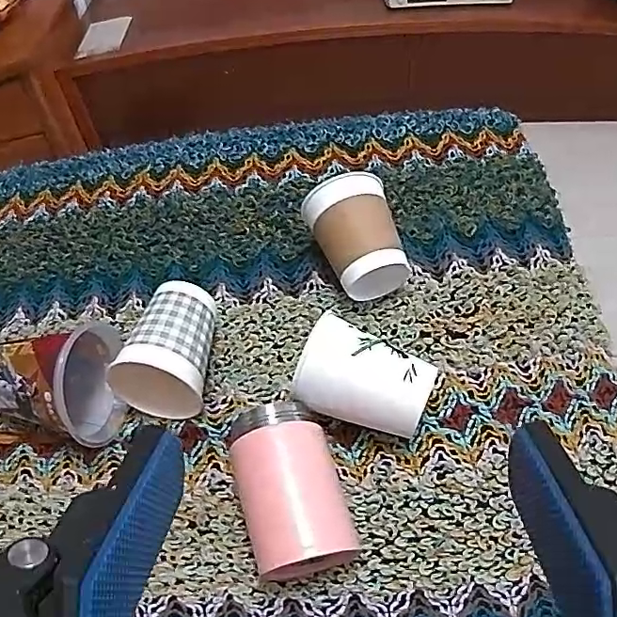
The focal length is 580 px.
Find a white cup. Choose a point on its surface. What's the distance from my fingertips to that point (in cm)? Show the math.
Where the fingertips would meet: pixel (353, 441), depth ≈ 12.9 cm
White cup: pixel (347, 374), depth ≈ 36.6 cm
Forward = object depth − fingertip depth = 36.6 − 12.9 = 23.7 cm
Right of the fingertips ≈ -0.2 cm
Down from the fingertips ≈ 2.3 cm
Total distance = √(forward² + right² + down²) = √(23.7² + (-0.2)² + 2.3²) = 23.8 cm
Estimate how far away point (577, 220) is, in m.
1.38
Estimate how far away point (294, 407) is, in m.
0.37
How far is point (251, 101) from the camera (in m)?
1.41
